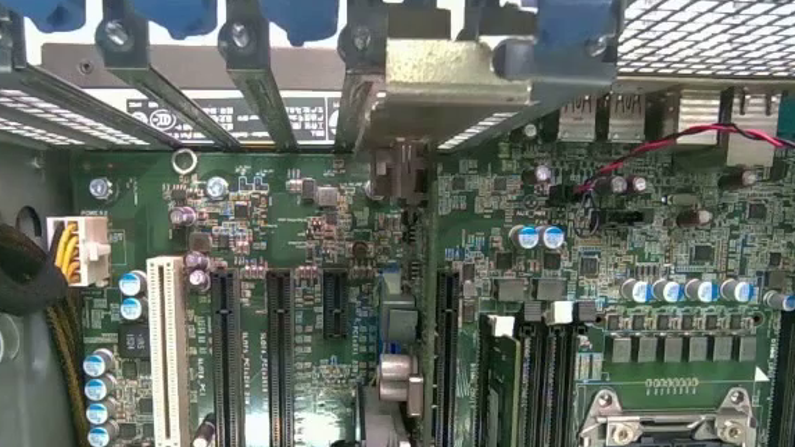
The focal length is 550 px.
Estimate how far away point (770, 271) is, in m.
0.21
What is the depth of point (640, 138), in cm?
19.1
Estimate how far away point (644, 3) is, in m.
0.11
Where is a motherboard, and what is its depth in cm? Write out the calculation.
Location: (601, 318)
Edges: (83, 328), (774, 365)
Size in pixels = √((774 - 83)² + (365 - 328)²) = 692 px
True size ≈ 27.4 cm
Distance = focal length × true size / size in pixels = 550 × 27.4 / 692 = 21.8 cm
